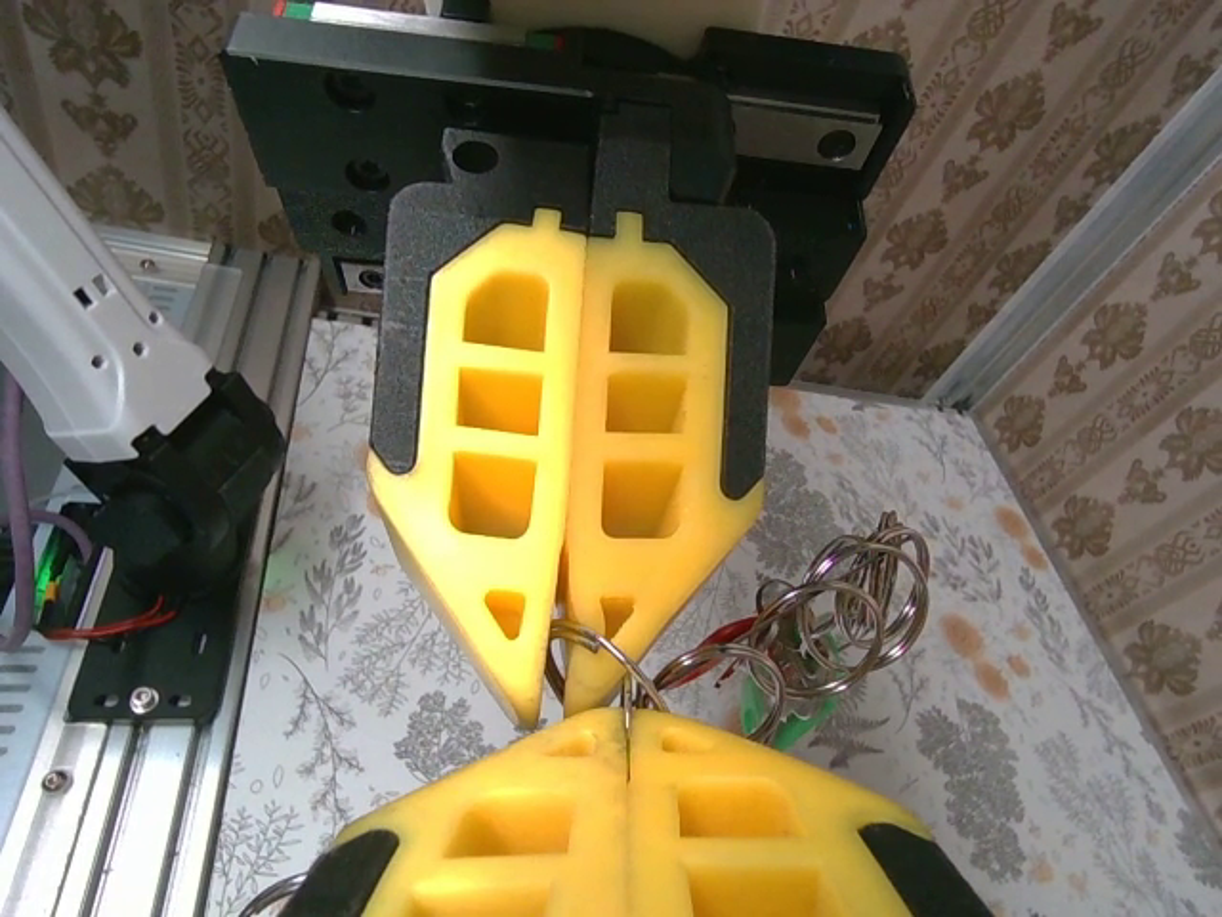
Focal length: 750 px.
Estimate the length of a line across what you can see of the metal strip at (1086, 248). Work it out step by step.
Actual size ≈ 5.3 cm
Edge pixels: (1070, 233), (1108, 268)
Size in the image = sqrt((1108 - 1070)^2 + (268 - 233)^2) = 52 px
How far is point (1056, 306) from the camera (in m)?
0.795
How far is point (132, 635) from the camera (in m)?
0.416
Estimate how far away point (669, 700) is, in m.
0.508
